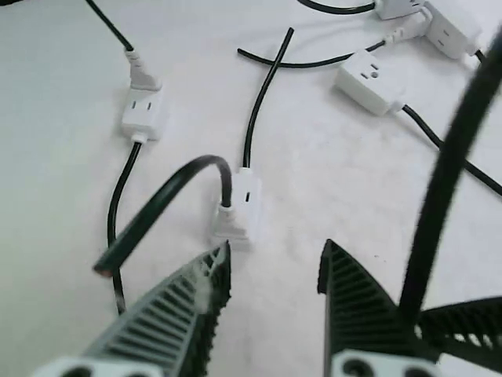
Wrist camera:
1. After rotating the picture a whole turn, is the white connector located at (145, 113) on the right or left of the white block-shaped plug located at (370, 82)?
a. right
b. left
b
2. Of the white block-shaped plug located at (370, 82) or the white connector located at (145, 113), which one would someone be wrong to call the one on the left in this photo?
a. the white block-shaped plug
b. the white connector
a
